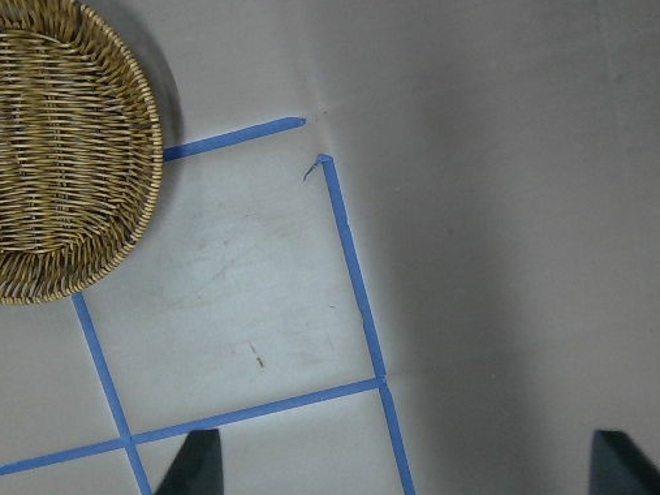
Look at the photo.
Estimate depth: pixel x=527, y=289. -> 50.9 centimeters
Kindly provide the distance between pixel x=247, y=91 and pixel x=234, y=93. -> 1.0 centimeters
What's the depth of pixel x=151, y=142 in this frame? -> 46.1 centimeters
